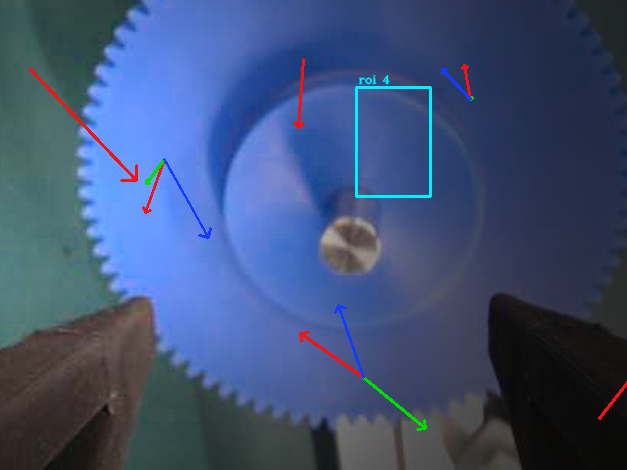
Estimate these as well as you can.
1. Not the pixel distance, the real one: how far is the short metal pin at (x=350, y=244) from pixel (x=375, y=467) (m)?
0.106
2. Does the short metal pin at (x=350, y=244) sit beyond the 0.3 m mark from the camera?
no
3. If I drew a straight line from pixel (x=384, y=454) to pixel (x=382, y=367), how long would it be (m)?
0.049
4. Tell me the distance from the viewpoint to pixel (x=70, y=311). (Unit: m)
0.295
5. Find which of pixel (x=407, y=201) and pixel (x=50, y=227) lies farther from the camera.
pixel (x=50, y=227)
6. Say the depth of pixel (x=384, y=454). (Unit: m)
0.273
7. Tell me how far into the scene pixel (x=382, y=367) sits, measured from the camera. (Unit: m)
0.234
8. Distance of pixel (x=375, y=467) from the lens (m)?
0.276
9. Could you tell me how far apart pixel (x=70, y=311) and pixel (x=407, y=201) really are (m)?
0.132
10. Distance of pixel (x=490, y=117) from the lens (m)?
0.209
